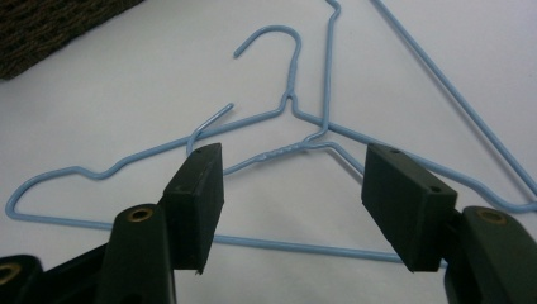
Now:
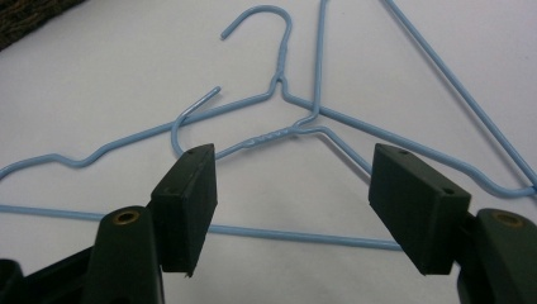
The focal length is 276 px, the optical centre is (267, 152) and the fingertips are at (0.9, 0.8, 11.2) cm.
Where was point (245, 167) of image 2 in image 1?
[257, 181]
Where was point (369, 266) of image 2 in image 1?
[376, 278]
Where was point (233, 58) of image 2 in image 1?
[245, 76]
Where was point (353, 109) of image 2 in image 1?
[361, 125]
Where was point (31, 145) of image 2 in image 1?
[54, 157]
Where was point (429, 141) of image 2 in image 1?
[437, 157]
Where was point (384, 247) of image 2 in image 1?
[391, 260]
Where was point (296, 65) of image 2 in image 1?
[306, 82]
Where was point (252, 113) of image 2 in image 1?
[264, 129]
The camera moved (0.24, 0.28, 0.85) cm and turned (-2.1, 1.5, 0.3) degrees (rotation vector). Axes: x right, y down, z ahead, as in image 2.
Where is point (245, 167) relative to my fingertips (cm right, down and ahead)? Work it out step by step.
Same point in image 1: (257, 181)
Lens distortion: small
Corrected for the turn = (257, 181) rotated by (2.1, -1.5, -0.3) degrees = (250, 171)
Shift in x = 250 − 245 = 5 px, too small to triangulate
Estimated depth ≈ 18.2 cm
Right of the camera = (x − centre x) × depth / focal length = (245 − 267) × 18.2 / 276 = -1.5 cm
Down from the camera = (y − centre y) × depth / focal length = (167 − 152) × 18.2 / 276 = 1.0 cm
Offset = (right, down, depth) − fingertips = (-1.5, 1.0, 18.2) − (0.9, 0.8, 11.2) = (-2.4, 0.2, 7.0) cm
Would the fingertips close on that exact spot? no
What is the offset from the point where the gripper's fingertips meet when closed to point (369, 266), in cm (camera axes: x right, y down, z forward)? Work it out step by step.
Same point in image 1: (376, 278)
Lens distortion: small
Corrected for the turn = (376, 278) rotated by (2.1, -1.5, -0.3) degrees = (367, 264)
Shift in x = 367 − 369 = -2 px, too small to triangulate
Estimated depth ≈ 14.9 cm
Right of the camera = (x − centre x) × depth / focal length = (369 − 267) × 14.9 / 276 = 5.5 cm
Down from the camera = (y − centre y) × depth / focal length = (266 − 152) × 14.9 / 276 = 6.2 cm
Offset = (right, down, depth) − fingertips = (5.5, 6.2, 14.9) − (0.9, 0.8, 11.2) = (4.6, 5.4, 3.7) cm
Would the fingertips close on that exact spot? no
